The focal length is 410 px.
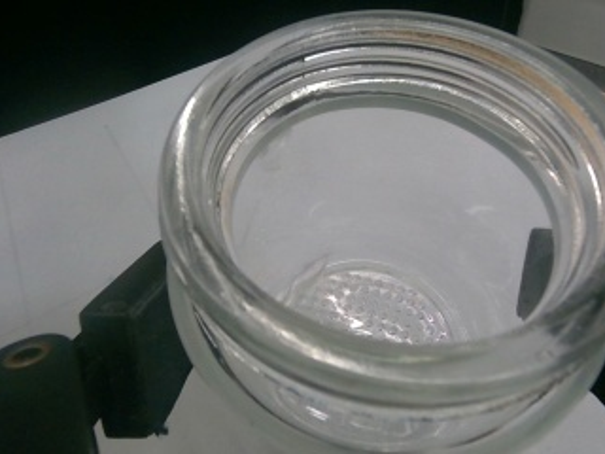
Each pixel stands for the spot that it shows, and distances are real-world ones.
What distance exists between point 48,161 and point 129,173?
0.086m

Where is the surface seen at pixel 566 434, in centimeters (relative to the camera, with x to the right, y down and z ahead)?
(11.2, 8.8, 16.5)

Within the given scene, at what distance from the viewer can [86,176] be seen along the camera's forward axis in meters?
0.351

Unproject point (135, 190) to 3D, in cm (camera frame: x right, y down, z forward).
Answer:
(-12.9, -2.9, 33.0)

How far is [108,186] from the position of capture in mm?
339

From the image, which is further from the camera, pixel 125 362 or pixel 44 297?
pixel 44 297

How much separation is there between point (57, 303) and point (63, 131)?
216mm

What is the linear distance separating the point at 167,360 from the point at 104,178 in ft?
1.008

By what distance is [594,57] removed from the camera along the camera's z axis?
1649mm

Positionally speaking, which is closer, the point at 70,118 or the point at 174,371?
the point at 174,371

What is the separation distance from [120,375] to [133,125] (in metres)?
0.372

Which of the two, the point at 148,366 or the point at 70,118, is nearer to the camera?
the point at 148,366

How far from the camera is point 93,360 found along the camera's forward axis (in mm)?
68

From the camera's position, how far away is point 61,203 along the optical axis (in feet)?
1.089

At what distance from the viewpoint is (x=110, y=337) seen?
68mm

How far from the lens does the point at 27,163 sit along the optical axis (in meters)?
0.378

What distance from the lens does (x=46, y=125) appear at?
421mm

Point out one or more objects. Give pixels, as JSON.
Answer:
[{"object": "glass jar", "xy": [409, 248]}]
